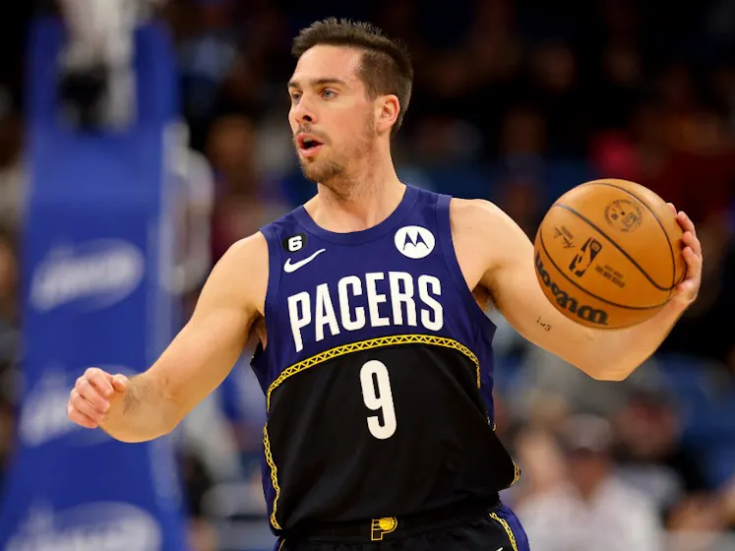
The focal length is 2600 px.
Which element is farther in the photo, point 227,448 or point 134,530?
point 227,448

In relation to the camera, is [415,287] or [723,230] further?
[723,230]

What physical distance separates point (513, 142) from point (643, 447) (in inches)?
239

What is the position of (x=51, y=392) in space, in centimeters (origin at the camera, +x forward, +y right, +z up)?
(1397, -170, -63)

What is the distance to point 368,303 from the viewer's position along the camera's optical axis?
786cm

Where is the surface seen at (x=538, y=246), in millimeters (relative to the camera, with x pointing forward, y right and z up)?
(7689, 507, 86)

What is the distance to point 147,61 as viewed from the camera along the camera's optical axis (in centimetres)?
1451

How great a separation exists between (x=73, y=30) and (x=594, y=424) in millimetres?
4112

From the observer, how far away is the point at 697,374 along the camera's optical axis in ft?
65.9

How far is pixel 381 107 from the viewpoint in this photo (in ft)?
27.4

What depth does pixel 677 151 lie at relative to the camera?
882 inches

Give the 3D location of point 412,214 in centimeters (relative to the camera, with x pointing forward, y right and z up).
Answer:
(827, 14, 20)

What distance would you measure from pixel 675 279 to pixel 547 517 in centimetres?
839

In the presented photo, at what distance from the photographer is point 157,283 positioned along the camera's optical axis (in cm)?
1423

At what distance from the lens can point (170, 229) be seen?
14513mm

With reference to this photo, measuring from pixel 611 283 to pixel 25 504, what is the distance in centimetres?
697

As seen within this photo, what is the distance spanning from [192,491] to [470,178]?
7.05 metres

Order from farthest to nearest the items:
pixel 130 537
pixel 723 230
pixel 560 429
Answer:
pixel 723 230 → pixel 560 429 → pixel 130 537

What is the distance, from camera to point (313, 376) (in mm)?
7832

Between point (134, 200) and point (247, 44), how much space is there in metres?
11.4

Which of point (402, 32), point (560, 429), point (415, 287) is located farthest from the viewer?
point (402, 32)

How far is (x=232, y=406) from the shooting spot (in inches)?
745

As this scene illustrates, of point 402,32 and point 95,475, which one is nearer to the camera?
point 95,475
